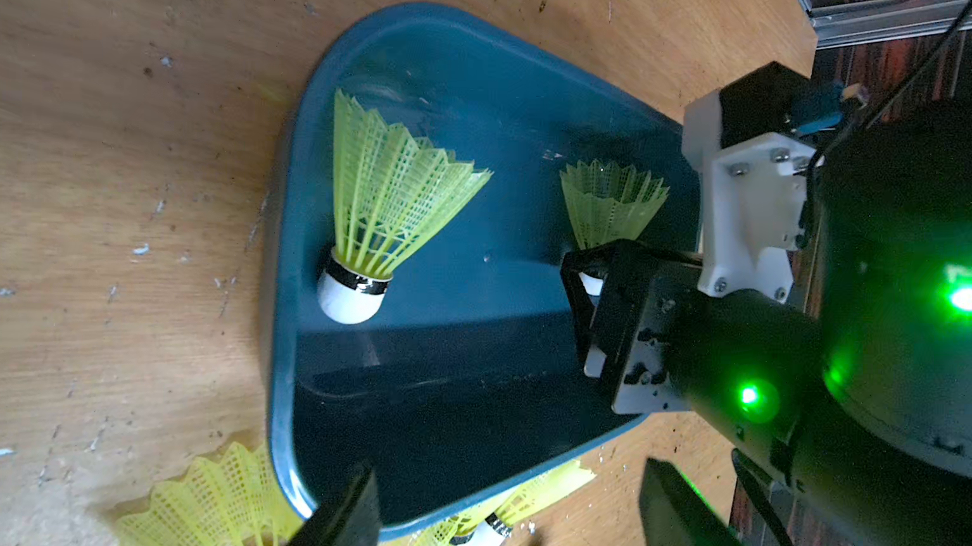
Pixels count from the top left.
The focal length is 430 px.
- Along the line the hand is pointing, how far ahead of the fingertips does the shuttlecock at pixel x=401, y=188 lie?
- 3.2in.
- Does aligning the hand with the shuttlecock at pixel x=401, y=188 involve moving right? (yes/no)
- No.
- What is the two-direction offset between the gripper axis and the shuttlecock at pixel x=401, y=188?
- 1.4in left / 1.4in up.
